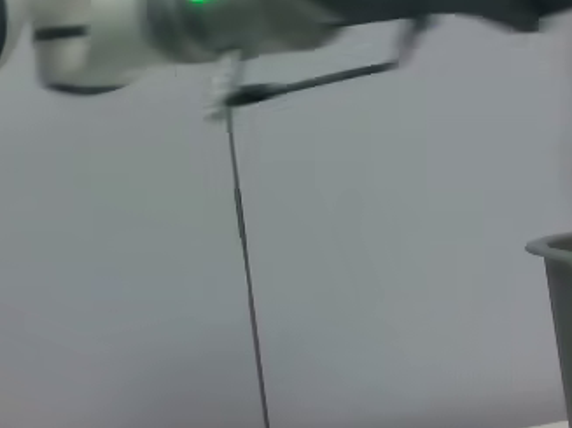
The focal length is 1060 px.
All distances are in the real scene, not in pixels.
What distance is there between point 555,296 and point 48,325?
1.627ft

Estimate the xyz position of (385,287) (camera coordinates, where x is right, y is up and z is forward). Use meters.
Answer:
(0.083, -0.062, 0.903)

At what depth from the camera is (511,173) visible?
2.958 feet

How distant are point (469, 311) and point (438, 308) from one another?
0.027 meters

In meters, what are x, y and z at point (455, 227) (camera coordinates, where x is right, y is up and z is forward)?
(0.142, -0.011, 0.903)

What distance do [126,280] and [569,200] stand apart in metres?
0.376

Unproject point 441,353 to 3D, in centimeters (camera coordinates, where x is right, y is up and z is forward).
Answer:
(13.1, -11.8, 91.4)

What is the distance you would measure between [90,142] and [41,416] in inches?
9.19

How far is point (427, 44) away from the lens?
34.79 inches

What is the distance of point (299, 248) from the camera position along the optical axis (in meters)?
0.892

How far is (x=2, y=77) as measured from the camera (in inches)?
33.35

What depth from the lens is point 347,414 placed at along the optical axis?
2.994 ft

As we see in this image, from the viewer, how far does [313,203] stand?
0.889 meters

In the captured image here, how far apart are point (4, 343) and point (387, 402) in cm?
32.6

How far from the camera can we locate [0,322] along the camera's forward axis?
871 millimetres

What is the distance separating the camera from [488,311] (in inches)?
35.96

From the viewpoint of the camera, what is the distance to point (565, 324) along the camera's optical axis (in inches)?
19.59

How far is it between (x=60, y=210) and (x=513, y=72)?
393 millimetres
